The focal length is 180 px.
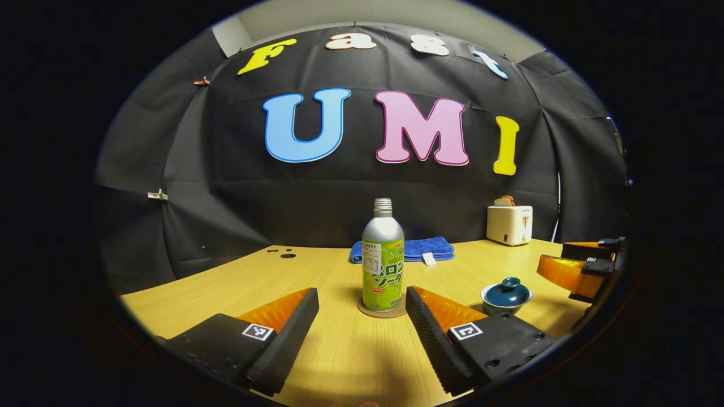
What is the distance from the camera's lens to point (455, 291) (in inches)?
11.68

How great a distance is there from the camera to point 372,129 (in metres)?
0.550

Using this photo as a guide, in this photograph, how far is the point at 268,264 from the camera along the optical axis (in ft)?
1.546

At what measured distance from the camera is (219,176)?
549mm

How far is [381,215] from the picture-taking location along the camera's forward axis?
0.255 meters

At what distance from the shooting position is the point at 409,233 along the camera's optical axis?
2.147 ft

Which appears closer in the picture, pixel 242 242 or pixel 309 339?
pixel 309 339

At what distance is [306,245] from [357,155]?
42.5 centimetres

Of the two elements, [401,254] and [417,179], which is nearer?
[401,254]

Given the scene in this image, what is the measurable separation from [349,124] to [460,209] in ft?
1.795

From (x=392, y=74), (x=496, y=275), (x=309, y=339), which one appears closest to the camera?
(x=309, y=339)

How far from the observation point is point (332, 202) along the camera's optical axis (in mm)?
605

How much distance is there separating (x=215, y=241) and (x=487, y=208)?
117.6 centimetres

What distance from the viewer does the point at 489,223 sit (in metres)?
0.655

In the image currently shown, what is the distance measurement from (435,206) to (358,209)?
0.284 m

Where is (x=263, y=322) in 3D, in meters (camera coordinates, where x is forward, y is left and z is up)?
(0.078, 0.060, -0.081)

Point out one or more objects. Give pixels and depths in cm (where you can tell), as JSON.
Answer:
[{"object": "wooden table", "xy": [317, 271], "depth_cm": 44.3}, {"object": "smaller teacup", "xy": [505, 295]}, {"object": "water bottle", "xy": [383, 261]}]

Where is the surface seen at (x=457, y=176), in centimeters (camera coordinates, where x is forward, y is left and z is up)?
(60.0, -36.1, 13.1)
